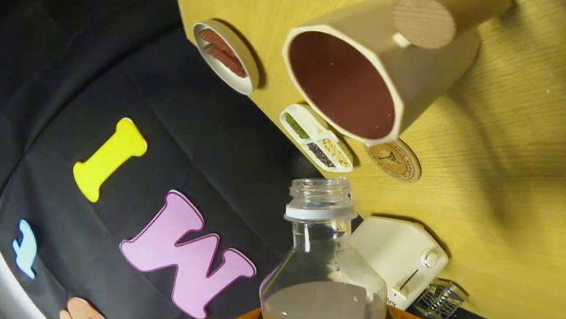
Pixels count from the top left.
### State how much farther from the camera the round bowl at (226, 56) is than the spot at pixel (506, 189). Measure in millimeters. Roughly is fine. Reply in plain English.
Just about 309 millimeters.

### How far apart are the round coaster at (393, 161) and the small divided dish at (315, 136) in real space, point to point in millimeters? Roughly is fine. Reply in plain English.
Roughly 179 millimeters.

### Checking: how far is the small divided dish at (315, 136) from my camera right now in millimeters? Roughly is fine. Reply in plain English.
Close to 481 millimeters.

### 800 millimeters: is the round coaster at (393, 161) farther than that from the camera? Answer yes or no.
No

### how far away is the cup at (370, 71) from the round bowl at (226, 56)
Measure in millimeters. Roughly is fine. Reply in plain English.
Approximately 407 millimeters.

